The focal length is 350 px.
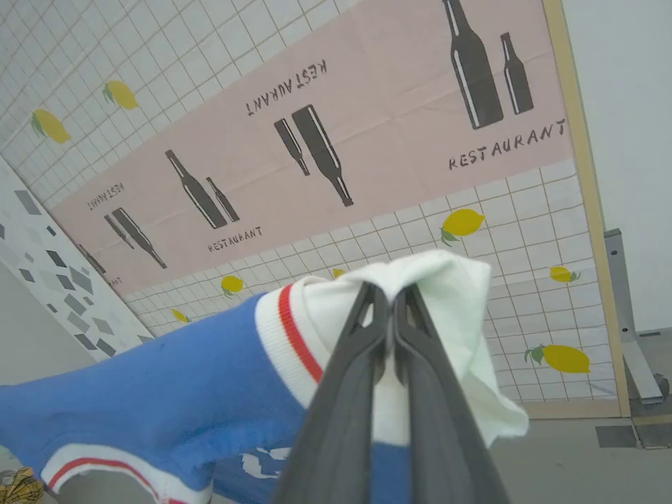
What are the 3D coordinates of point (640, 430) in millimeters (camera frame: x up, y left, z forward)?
(-368, -625, 626)

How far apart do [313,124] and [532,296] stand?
1.621 feet

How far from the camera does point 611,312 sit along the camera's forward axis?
21.46 inches

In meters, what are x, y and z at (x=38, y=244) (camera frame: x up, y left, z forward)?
(0.022, 0.913, 1.152)

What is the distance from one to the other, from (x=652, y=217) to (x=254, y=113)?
0.783m

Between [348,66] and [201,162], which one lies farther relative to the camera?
[201,162]

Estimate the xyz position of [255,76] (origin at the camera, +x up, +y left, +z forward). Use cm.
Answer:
(29.0, 13.1, 58.7)

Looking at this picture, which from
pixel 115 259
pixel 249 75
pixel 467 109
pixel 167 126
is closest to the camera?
pixel 467 109

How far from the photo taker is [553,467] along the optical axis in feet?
2.175

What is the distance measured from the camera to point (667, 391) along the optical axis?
613 mm

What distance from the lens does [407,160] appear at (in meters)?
0.557

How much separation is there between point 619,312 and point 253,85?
887mm

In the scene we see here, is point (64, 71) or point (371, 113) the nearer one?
point (371, 113)

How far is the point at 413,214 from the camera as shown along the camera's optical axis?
604 mm

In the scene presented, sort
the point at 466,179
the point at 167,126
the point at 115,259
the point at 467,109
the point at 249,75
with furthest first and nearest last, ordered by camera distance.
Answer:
the point at 115,259
the point at 167,126
the point at 249,75
the point at 466,179
the point at 467,109

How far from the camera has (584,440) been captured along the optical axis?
2.196 feet

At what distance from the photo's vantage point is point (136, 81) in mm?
686

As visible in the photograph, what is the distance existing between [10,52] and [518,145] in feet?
3.382

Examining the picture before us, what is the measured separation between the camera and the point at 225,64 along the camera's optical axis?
1.962 feet

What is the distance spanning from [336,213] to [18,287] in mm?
1647

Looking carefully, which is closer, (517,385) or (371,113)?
(371,113)

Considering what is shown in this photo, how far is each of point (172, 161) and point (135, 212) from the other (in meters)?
0.214

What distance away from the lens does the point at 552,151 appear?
1.518ft
